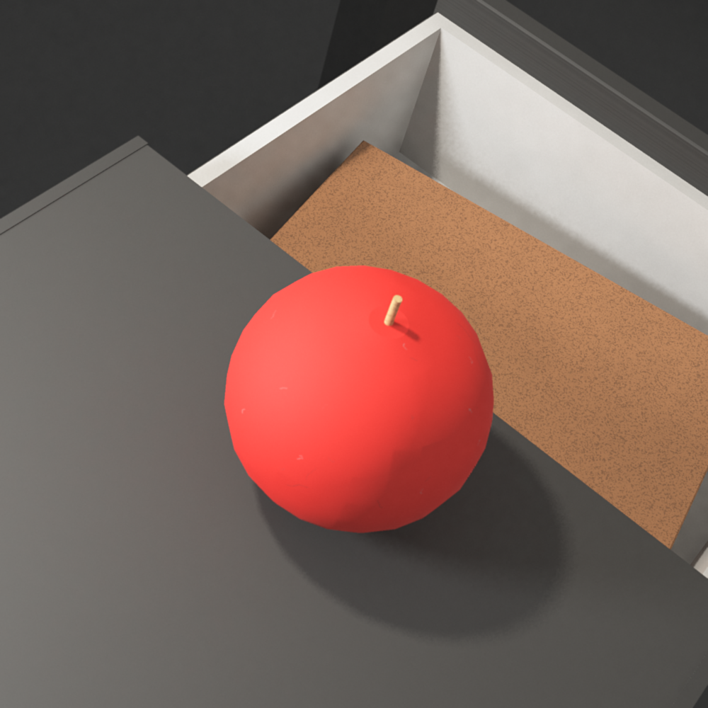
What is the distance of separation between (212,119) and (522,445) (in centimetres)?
181.7

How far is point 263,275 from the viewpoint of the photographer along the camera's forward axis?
44.6 centimetres

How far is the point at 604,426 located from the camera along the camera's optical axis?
0.52m

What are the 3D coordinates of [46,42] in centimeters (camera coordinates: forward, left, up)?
(219.1, 53.4, 54.1)

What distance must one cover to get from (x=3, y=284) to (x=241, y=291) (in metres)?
0.08

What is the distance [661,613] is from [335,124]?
0.28 meters

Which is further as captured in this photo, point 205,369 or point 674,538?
point 674,538

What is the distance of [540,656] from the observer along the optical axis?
37.9 centimetres

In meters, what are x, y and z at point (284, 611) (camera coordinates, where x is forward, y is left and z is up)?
(0.369, 0.020, -0.075)

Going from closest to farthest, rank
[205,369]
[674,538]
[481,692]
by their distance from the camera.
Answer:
1. [481,692]
2. [205,369]
3. [674,538]

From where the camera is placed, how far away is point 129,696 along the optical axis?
0.34 meters

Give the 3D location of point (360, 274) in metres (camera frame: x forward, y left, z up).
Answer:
(0.363, -0.002, 0.023)

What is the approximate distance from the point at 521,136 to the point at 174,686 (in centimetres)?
34.9

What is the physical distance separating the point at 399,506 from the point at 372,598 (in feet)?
0.14

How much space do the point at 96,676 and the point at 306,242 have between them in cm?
24.8

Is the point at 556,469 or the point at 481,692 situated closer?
the point at 481,692

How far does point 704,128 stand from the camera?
8.048 feet

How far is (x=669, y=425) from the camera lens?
0.53 meters

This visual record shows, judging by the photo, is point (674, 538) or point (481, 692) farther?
point (674, 538)

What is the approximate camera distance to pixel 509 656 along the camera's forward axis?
0.38 m

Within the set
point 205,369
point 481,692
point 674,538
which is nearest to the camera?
point 481,692

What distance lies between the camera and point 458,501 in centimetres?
40.6

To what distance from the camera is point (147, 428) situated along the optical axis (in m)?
0.40
